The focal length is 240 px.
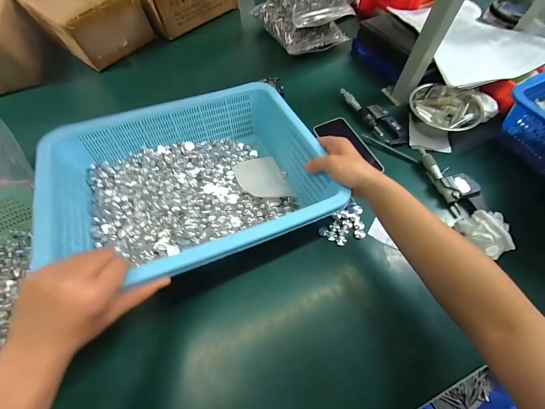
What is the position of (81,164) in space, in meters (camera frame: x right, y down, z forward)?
(-0.315, -0.066, 0.392)

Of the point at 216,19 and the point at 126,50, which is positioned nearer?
the point at 126,50

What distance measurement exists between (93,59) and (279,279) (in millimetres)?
725

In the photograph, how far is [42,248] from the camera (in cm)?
24.9

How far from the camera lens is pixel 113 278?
214 mm

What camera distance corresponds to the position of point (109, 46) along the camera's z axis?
2.057ft

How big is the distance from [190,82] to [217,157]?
0.439 metres

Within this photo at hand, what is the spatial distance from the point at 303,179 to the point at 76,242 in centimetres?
32.5

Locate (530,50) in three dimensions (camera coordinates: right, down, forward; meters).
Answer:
(0.530, -0.316, 0.486)

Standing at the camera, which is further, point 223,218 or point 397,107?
point 397,107

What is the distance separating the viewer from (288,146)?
0.409 m

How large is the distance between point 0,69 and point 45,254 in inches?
26.82

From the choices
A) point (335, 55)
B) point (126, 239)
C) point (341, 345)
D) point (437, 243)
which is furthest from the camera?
point (335, 55)

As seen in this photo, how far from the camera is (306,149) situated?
1.226ft

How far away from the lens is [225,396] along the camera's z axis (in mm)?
361

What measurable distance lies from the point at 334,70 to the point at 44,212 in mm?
681

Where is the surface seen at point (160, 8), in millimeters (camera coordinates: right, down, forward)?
(-299, -523, 631)

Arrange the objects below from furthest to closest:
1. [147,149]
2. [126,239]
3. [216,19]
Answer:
[216,19] → [147,149] → [126,239]

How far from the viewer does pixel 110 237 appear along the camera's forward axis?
31.6cm

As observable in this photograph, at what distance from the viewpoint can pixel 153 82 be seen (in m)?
0.706

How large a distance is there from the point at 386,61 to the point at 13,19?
96.0cm

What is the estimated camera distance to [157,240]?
32.2 centimetres
